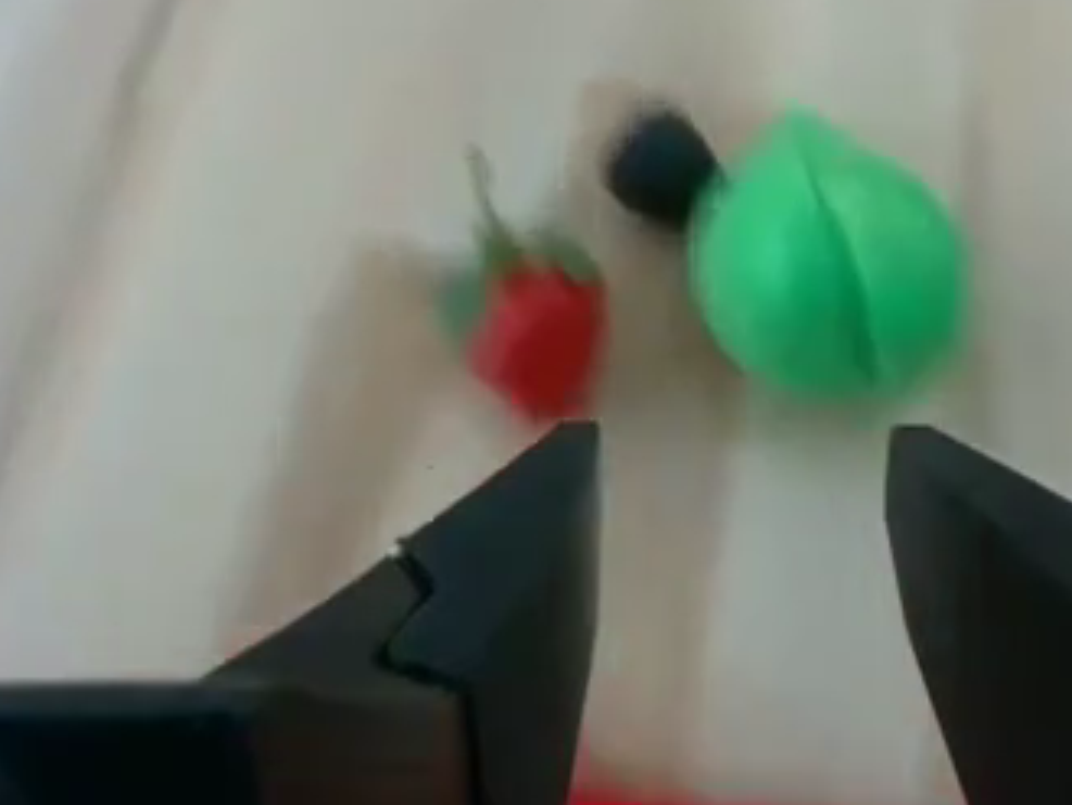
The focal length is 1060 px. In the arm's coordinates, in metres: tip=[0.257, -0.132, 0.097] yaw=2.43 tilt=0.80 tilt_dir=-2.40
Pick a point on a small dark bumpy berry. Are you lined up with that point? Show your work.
Small dark bumpy berry: pixel (659, 164)
Where the gripper would land if it went straight down: (632, 628)
Gap right in the picture ~ 0.004 m
Gap up in the picture ~ 0.101 m
Picture right, in the arm's axes = (cos(yaw), sin(yaw)) = (cos(2.43), sin(2.43)) = (-0.757, 0.653)
Picture up, in the arm's axes = (-sin(yaw), cos(yaw)) = (-0.653, -0.757)
Move = gap right * picture right + gap up * picture up = 0.004 * (-0.757, 0.653) + 0.101 * (-0.653, -0.757) = (-0.069, -0.074) m
New position = tip + move = (0.257, -0.132) + (-0.069, -0.074) = (0.188, -0.206) m
Distance to move = sqrt((-0.069)**2 + (-0.074)**2) = 0.101 m
Lined up (within 0.02 m)? 0.101 >= 0.02, so no
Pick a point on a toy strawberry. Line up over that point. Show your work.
Toy strawberry: pixel (522, 304)
Where the gripper would land if it went straight down: (632, 628)
Gap right in the picture ~ -0.026 m
Gap up in the picture ~ 0.061 m
Picture right, in the arm's axes = (cos(yaw), sin(yaw)) = (cos(2.43), sin(2.43)) = (-0.757, 0.653)
Picture up, in the arm's axes = (-sin(yaw), cos(yaw)) = (-0.653, -0.757)
Move = gap right * picture right + gap up * picture up = -0.026 * (-0.757, 0.653) + 0.061 * (-0.653, -0.757) = (-0.020, -0.063) m
New position = tip + move = (0.257, -0.132) + (-0.020, -0.063) = (0.237, -0.195) m
Distance to move = sqrt((-0.020)**2 + (-0.063)**2) = 0.066 m
Lined up already (within 0.02 m)? 0.066 >= 0.02, so no
